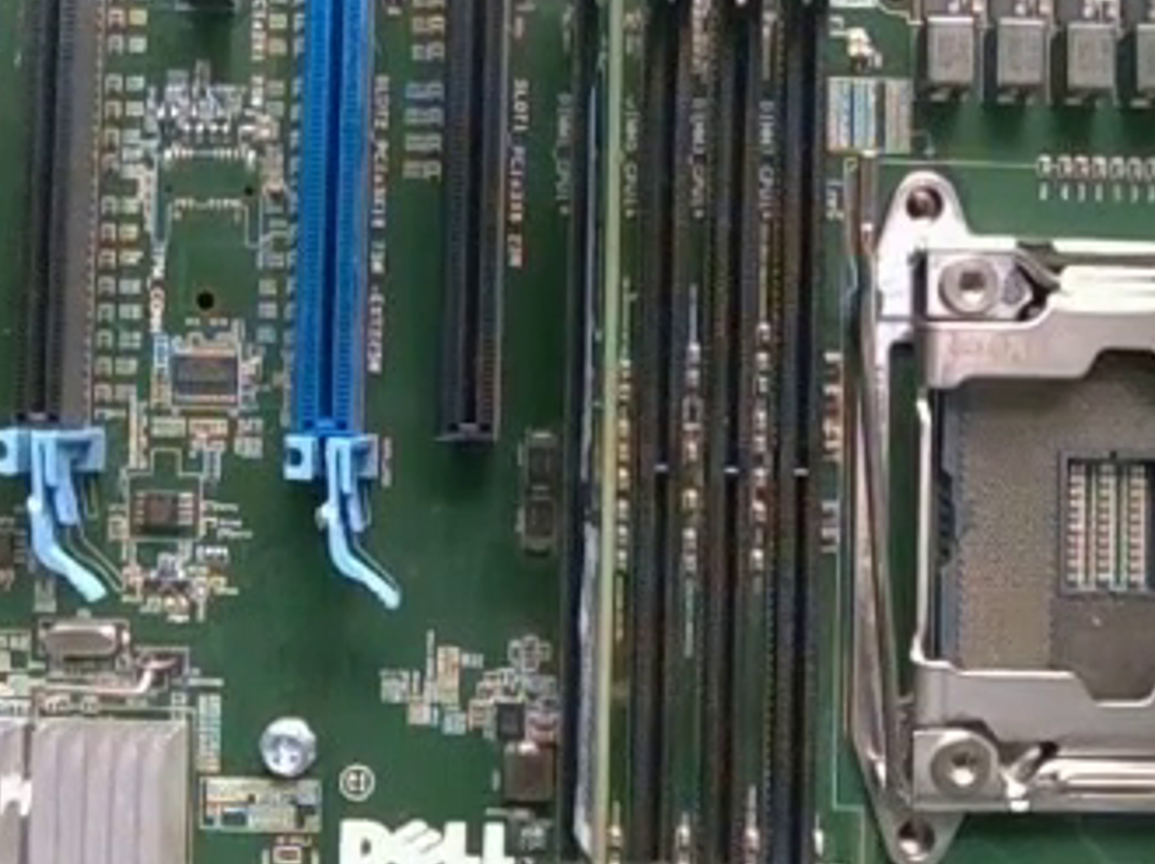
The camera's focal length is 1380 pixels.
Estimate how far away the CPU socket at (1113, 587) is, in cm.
20.3
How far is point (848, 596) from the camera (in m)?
0.205
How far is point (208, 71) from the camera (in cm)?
20.8
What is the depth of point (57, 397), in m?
0.197
